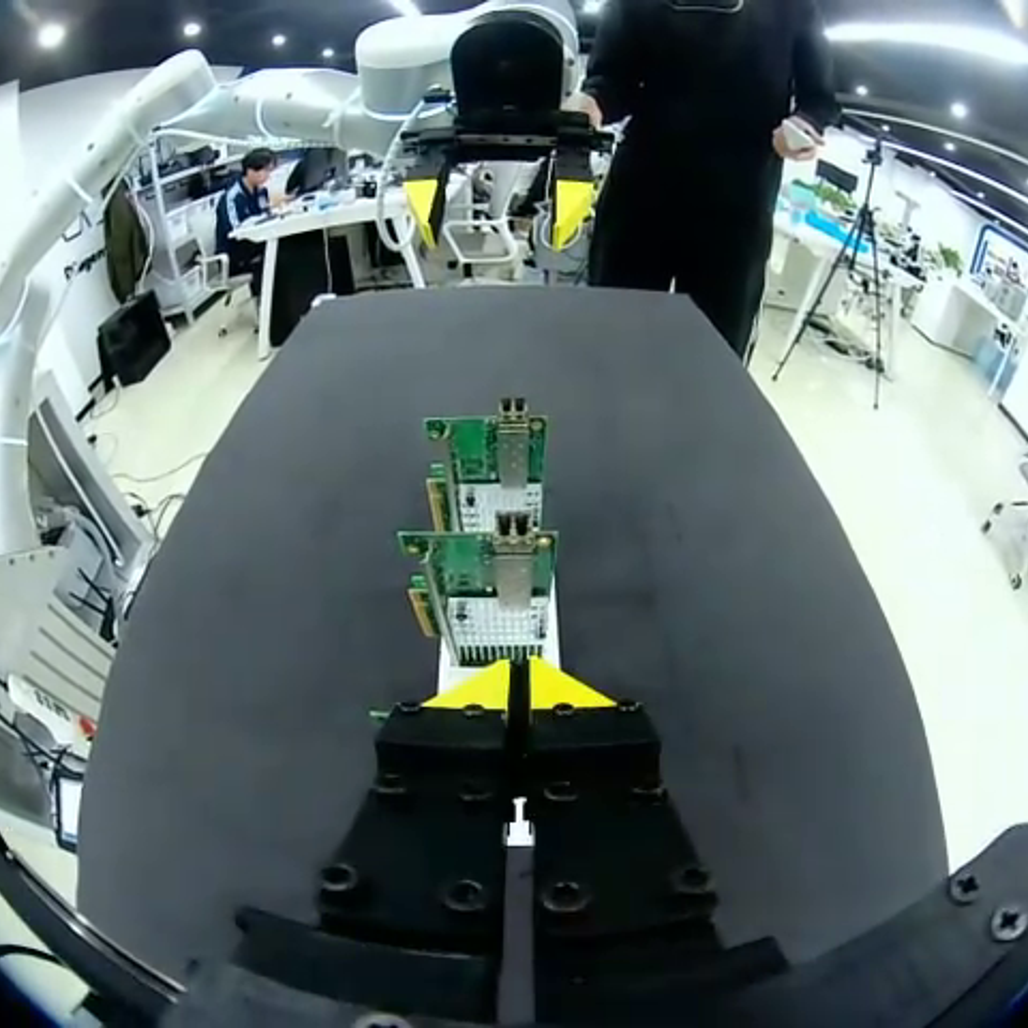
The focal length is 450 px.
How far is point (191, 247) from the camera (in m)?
2.355
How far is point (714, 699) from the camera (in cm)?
26.6
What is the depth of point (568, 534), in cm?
36.3
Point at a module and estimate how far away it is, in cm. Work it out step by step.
Location: (491, 472)
Edges: (430, 468), (544, 464)
Size in the image = √((544 − 430)² + (468 − 464)²) = 114 px
Physical size ≈ 6.3 cm
Distance from the camera = focal length × physical size / size in the image = 450 × 6.3 / 114 = 24.9 cm
